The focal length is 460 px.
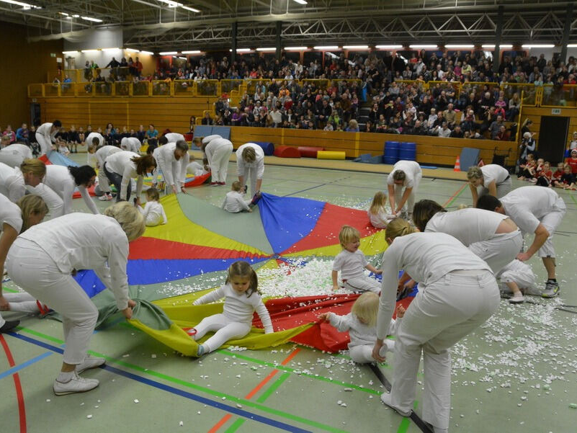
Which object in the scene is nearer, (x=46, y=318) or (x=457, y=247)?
(x=457, y=247)

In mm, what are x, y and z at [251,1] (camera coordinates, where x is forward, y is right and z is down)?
(22335, -1803, -10499)

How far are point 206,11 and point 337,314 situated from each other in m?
23.3

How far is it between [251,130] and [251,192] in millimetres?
10304

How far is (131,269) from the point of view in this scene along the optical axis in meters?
5.40

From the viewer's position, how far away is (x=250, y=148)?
29.6ft

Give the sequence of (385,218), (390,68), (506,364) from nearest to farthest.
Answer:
1. (506,364)
2. (385,218)
3. (390,68)

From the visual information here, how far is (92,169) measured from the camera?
5.63 metres

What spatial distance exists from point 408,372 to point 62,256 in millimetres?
2346

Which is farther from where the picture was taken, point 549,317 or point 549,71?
point 549,71

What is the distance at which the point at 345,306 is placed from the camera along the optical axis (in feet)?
14.8

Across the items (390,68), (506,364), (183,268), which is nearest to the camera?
(506,364)

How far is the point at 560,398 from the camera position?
3.35 m

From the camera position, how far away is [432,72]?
19.7 metres

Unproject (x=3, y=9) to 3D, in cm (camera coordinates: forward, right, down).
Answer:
(2260, -1432, -1042)

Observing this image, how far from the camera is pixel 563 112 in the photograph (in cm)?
1673

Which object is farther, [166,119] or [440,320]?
[166,119]

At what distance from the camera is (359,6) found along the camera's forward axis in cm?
2123

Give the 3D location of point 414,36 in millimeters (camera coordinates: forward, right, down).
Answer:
(23505, 6418, -9183)

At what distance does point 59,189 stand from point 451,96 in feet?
52.2

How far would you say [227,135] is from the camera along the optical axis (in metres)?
20.2

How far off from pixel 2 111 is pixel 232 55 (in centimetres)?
1407

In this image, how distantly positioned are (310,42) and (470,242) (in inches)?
1034
